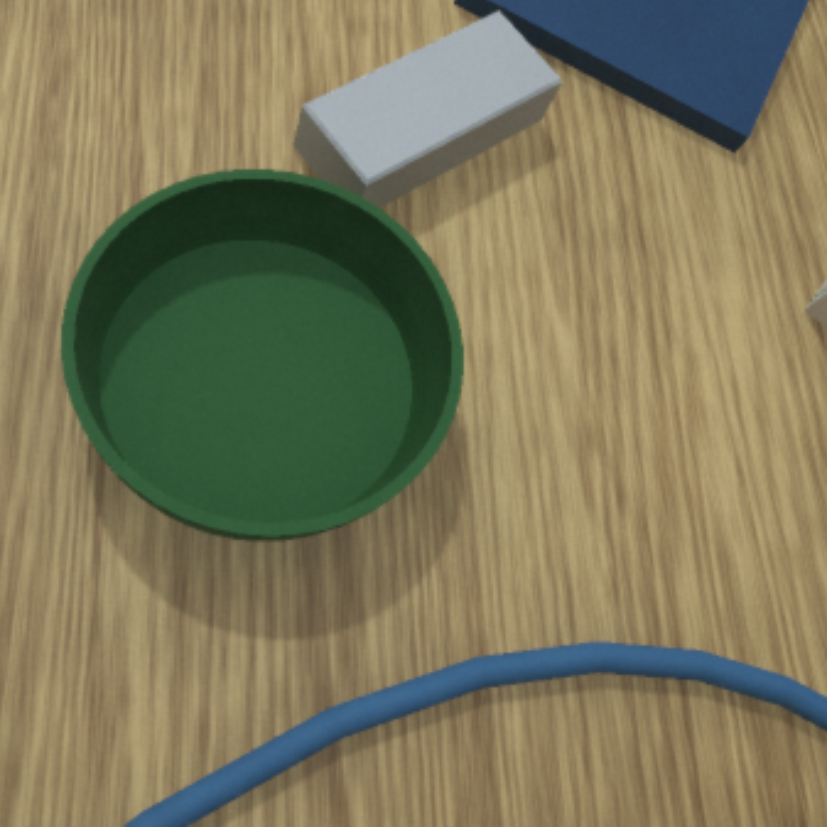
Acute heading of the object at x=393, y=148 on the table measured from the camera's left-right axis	38°
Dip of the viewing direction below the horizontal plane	65°
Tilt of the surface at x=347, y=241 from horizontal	77°
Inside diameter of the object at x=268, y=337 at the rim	72mm
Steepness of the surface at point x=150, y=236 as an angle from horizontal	79°
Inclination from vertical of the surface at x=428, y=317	10°
